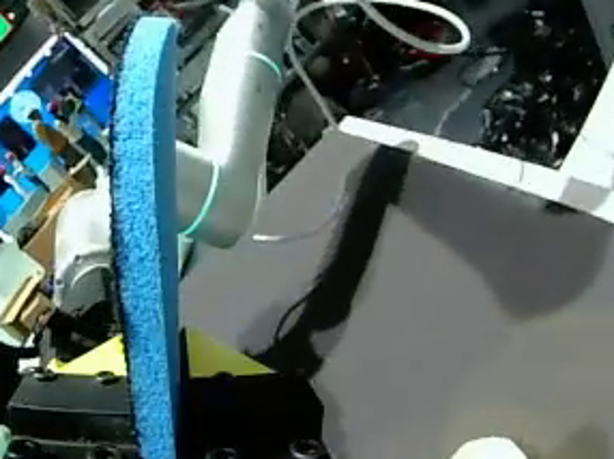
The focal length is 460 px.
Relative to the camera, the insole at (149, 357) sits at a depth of 6.9 cm.
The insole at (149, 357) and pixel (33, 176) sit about 652.7 cm from each other.
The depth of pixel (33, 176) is 540.2 cm.
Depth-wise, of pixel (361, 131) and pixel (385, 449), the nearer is pixel (385, 449).
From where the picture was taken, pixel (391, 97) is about 247.1 cm away.
